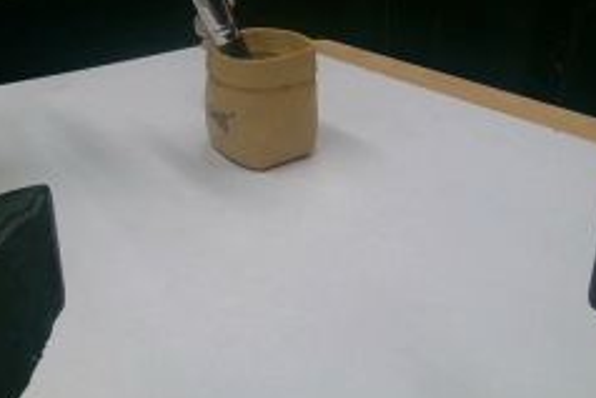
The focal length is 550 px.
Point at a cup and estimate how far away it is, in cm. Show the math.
Pixel: (261, 111)
Edges: (206, 98), (316, 98)
Apparent size = 316 − 206 = 110 px
Real size ≈ 7.4 cm
Distance = focal length × real size ÷ apparent size = 550 × 7.4 ÷ 110 = 37.0 cm
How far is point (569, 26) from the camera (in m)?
1.360
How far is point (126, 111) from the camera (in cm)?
46.9
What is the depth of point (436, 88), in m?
0.540
